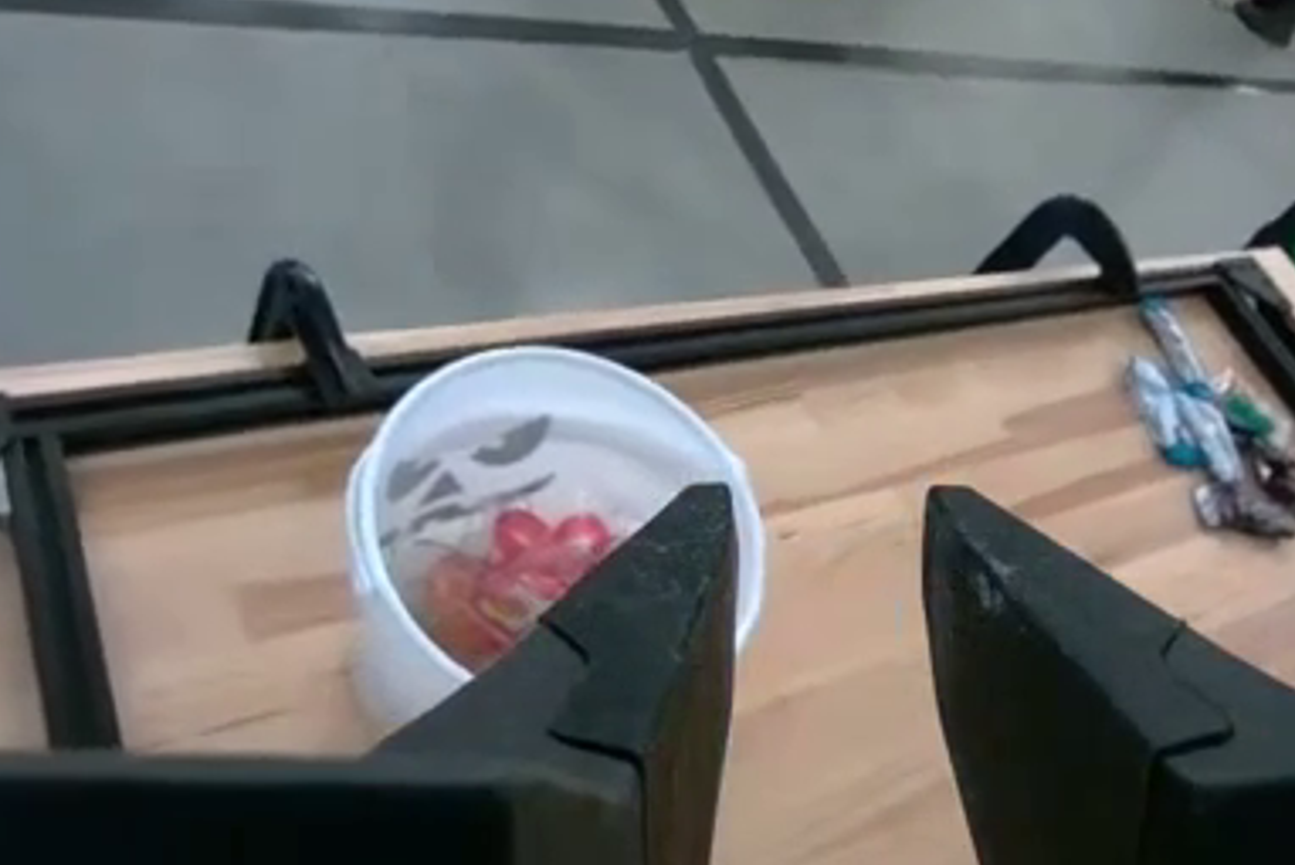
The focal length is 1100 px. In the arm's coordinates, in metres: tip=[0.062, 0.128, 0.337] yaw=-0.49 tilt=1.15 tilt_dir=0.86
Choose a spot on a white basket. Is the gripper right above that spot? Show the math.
White basket: at (516, 381)
Where the gripper would land: below the picture
Gap right in the picture ≈ 0.012 m
Gap up in the picture ≈ 0.223 m
Picture right, in the arm's axes = (cos(yaw), sin(yaw)) = (cos(-0.49), sin(-0.49)) = (0.882, -0.471)
Picture up, in the arm's axes = (-sin(yaw), cos(yaw)) = (0.471, 0.882)
Move = gap right × picture right + gap up × picture up = 0.012 × (0.882, -0.471) + 0.223 × (0.471, 0.882) = (0.116, 0.191) m
New position = tip + move = (0.062, 0.128) + (0.116, 0.191) = (0.178, 0.319) m
Length of the move = √(0.116² + 0.191²) = 0.223 m
Lined up (within 0.02 m)? 0.223 ≥ 0.02, so no
